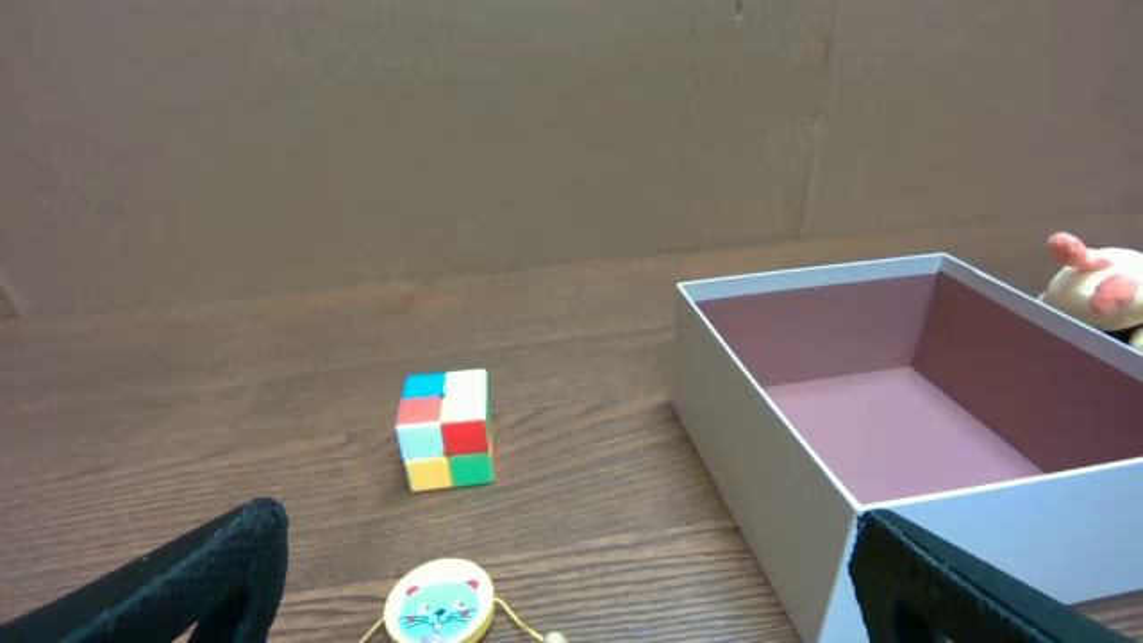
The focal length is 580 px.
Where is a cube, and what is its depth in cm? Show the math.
Position in the image: (442, 411)
Endpoints: (439, 372), (447, 486)
Span in the image = √((447 − 439)² + (486 − 372)²) = 114 px
Actual span ≈ 6.7 cm
Distance from the camera = focal length × actual span / span in the image = 580 × 6.7 / 114 = 34.1 cm
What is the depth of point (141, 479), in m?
0.356
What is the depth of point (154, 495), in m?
0.345
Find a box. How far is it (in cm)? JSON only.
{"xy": [886, 386], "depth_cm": 41.1}
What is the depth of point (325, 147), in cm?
52.8
